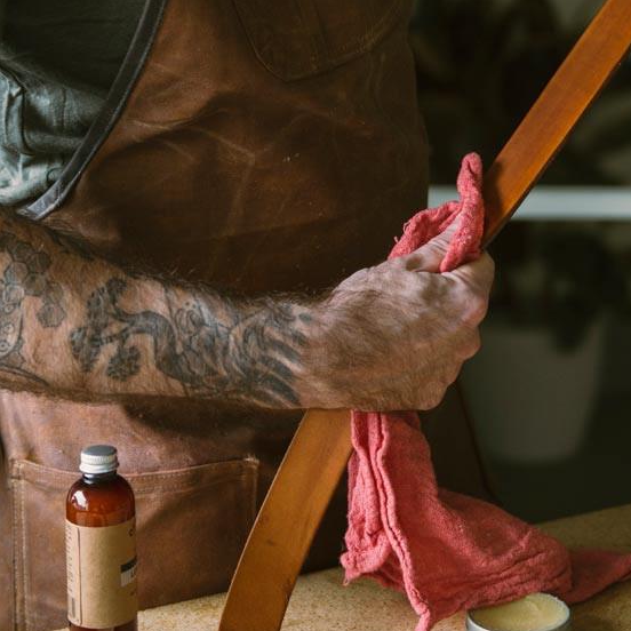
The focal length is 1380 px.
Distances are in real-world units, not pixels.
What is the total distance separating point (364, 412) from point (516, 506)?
8.74 feet

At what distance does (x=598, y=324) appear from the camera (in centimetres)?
408

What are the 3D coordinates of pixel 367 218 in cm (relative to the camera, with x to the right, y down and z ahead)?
(5, -10, 140)

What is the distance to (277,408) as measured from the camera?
1.18 meters

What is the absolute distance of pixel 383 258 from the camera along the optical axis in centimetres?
143

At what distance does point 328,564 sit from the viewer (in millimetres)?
1418

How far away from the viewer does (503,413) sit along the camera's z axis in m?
3.95

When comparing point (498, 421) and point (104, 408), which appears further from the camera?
point (498, 421)

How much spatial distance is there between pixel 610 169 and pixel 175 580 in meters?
3.01

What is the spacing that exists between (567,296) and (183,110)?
2.89m

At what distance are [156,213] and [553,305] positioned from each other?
2.81 meters

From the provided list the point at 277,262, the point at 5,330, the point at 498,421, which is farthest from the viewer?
the point at 498,421

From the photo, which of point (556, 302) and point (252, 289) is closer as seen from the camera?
point (252, 289)

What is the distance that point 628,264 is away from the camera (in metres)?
4.17

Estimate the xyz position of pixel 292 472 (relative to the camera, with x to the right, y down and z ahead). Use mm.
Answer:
(-20, 135, 1181)

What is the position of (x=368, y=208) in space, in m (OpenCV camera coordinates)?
(0.05, -0.11, 1.40)

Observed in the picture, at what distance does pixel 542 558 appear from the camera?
1.23 metres

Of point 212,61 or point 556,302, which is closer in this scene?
point 212,61

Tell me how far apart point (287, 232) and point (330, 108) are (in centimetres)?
13

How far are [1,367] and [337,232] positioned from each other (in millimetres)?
378

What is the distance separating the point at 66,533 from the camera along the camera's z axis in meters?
1.13

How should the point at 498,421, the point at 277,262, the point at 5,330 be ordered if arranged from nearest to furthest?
the point at 5,330
the point at 277,262
the point at 498,421

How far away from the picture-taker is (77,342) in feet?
3.78
